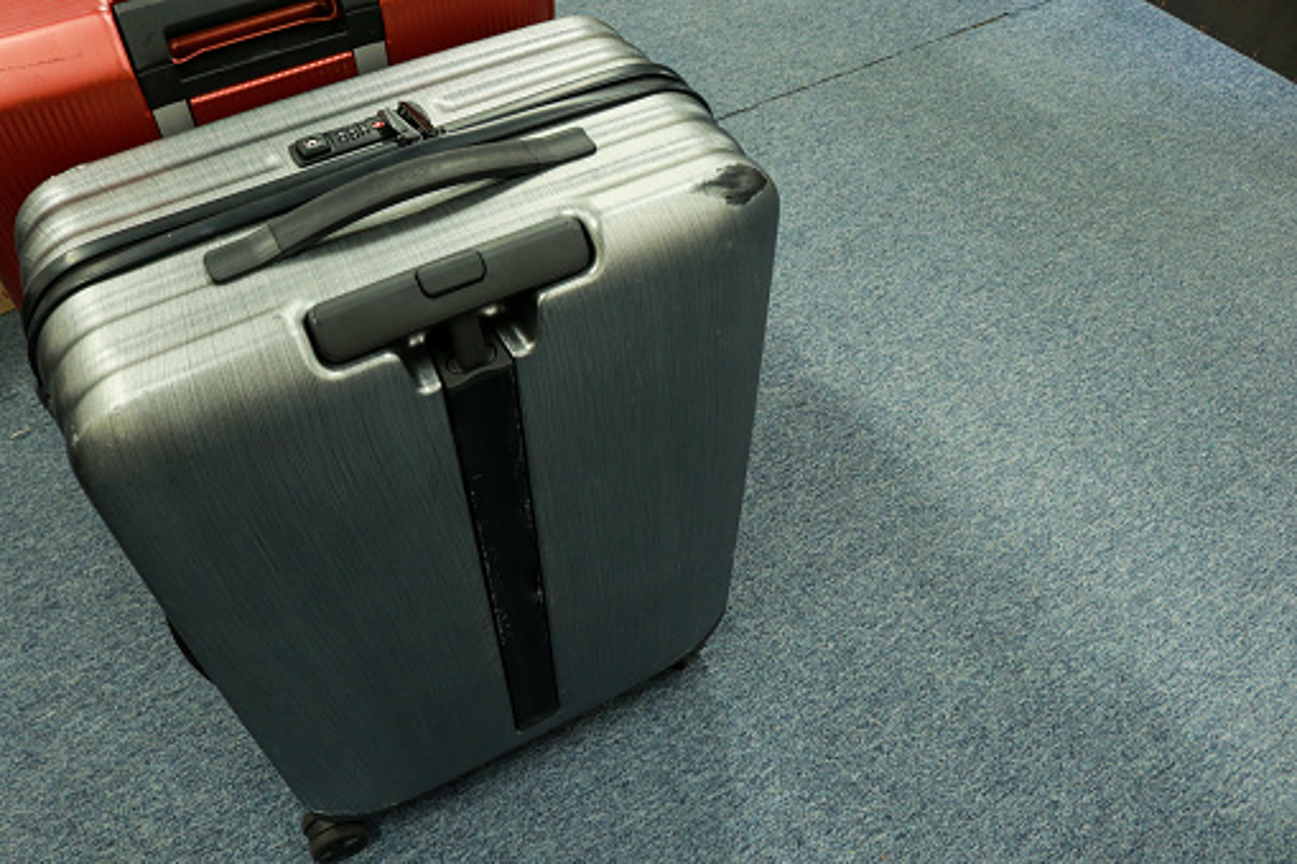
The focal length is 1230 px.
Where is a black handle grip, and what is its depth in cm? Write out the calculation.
Pixel: (393, 192)
Edges: (205, 258), (582, 131)
Apparent size = √((582 - 205)² + (258 - 131)²) = 398 px
Real size ≈ 22.5 cm
Distance from the camera = focal length · real size / apparent size = 1230 · 22.5 / 398 = 69.5 cm
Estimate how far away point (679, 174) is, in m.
0.75
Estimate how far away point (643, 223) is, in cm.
72.8
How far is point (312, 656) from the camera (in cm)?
83.0
